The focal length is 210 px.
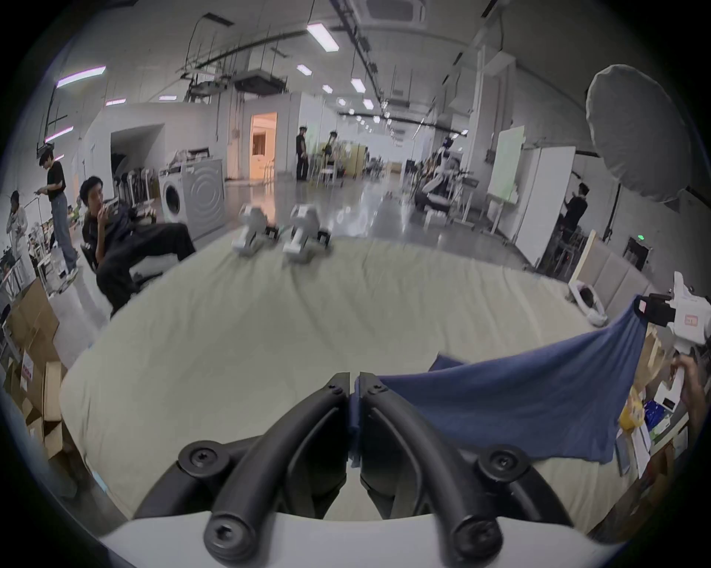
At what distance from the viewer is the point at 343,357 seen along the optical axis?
0.405m

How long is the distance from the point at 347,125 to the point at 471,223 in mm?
5124

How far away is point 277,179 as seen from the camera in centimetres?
572.9

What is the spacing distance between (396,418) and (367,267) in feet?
2.180

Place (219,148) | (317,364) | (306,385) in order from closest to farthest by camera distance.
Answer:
(306,385)
(317,364)
(219,148)

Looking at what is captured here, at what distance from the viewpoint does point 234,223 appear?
2326mm

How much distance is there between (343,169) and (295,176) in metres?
1.538

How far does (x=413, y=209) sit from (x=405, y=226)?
3.899ft

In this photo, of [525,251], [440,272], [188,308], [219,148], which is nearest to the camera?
[188,308]

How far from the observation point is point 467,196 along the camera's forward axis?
12.333 ft

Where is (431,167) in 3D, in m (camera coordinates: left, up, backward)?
(-1.584, 2.448, -3.763)

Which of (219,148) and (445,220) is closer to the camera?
(445,220)

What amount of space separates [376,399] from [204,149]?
7.665 m

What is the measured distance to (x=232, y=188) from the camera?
473.1cm

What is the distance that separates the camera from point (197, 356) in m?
0.343

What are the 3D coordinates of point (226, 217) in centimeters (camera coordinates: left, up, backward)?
(174.6, 91.6, -241.5)

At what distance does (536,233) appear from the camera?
2266mm

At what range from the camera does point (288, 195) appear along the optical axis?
4153 mm

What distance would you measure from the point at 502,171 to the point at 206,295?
468.9 cm

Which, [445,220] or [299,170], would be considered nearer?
[445,220]

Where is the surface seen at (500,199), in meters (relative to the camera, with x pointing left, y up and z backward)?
(-2.920, 1.723, -3.351)

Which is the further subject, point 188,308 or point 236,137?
point 236,137

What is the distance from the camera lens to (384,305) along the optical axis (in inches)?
21.93
